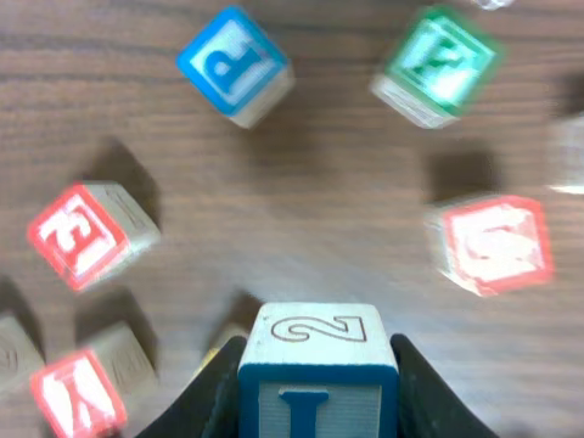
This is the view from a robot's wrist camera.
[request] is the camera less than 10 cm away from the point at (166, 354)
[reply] no
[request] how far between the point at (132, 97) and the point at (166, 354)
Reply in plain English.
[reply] I'd say 11.9 cm.
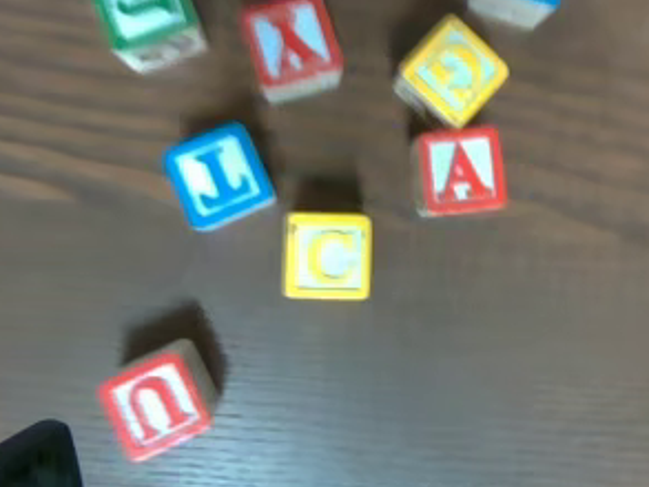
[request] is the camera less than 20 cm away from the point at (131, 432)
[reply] no
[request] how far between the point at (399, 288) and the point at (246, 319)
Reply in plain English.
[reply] I'd say 6.2 cm.
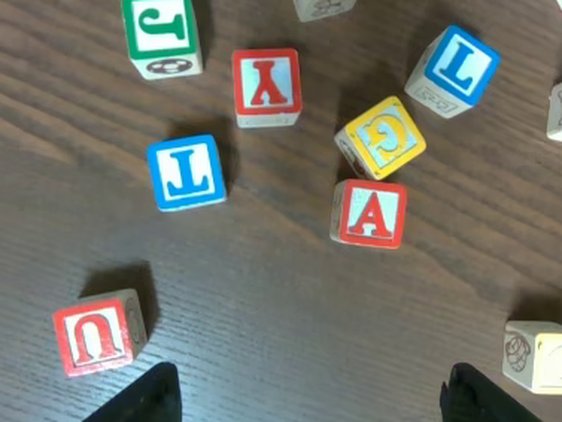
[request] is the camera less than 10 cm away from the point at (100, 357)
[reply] no
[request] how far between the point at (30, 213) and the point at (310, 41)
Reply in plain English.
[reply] I'd say 16.6 cm.
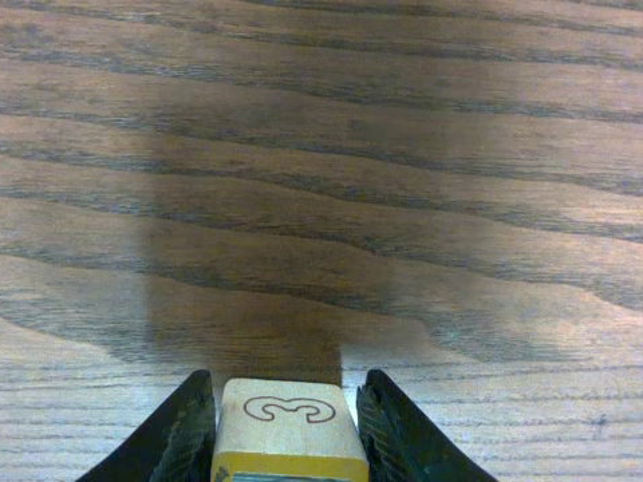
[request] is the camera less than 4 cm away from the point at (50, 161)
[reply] no
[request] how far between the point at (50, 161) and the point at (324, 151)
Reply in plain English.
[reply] I'd say 6.5 cm.
